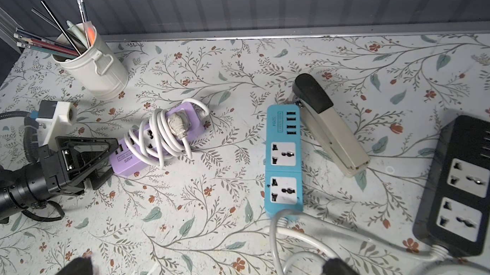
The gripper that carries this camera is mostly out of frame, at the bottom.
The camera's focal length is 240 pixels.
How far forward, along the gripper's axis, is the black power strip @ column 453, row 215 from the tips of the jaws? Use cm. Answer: About 14.0 centimeters.
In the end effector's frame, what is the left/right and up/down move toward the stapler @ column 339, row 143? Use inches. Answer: 6.7 inches right; 2.5 inches down.
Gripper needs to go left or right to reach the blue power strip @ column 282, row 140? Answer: Right.
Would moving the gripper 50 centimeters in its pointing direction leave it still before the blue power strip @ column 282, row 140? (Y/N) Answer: N.
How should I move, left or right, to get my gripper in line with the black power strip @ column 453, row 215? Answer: Right.
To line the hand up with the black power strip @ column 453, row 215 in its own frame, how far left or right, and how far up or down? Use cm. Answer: 26.9 centimeters right; 10.5 centimeters down.
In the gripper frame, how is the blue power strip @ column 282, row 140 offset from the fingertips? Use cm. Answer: 10.4 centimeters right; 7.4 centimeters down; 24.8 centimeters forward.
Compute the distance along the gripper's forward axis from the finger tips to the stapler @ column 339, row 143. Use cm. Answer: About 22.0 centimeters.
